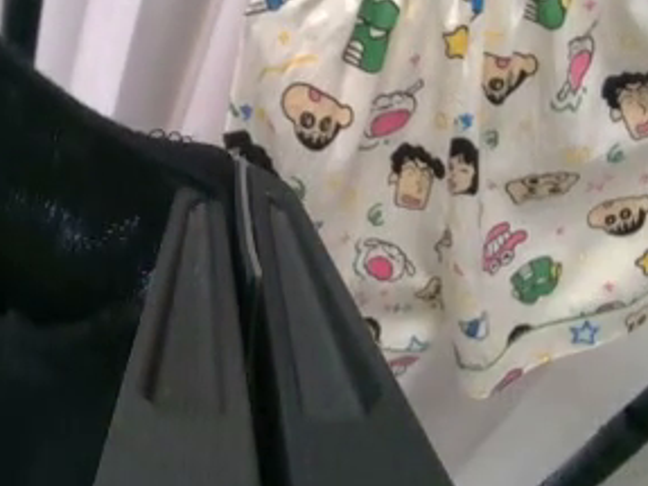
Operator: Can you see whether the spot at pixel 290,132 or the spot at pixel 436,331 is farther from the camera?
Robot: spot at pixel 436,331
Operator: Give the range difference of the spot at pixel 603,288 relative to the spot at pixel 387,89. I need it in m. Just the number.
Robot: 0.16
Operator: Which has the larger depth value, the spot at pixel 475,134 or the spot at pixel 570,258?
Robot: spot at pixel 570,258
